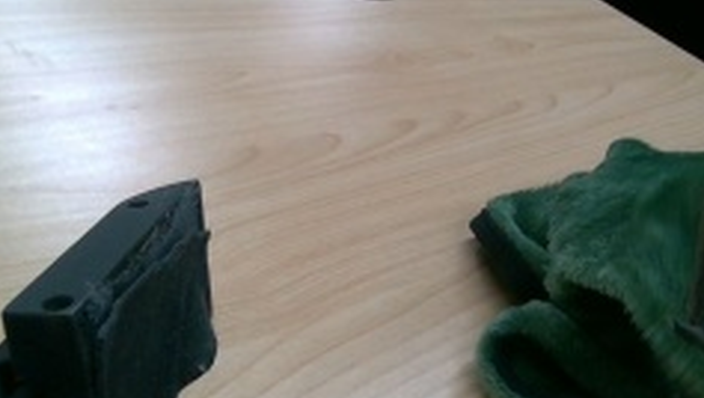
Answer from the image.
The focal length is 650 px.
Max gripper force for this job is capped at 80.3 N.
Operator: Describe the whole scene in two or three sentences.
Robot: The camera looks down at a pale wood-grain tabletop with light reflecting off it at the upper left. A dark gripper finger with a worn pad is at the lower left, and folded, plush green fabric covers much of the lower right. The top right corner, past the table edge, is dark.
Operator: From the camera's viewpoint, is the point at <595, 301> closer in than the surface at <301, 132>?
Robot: Yes.
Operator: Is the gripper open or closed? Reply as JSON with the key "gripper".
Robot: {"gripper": "open"}
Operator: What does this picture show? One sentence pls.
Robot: A wrist camera view of a light wood-grain table with a dark gripper finger on the left and a fuzzy green fabric item on the right.
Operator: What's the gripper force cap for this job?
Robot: The gripper force cap is 80.3 N.
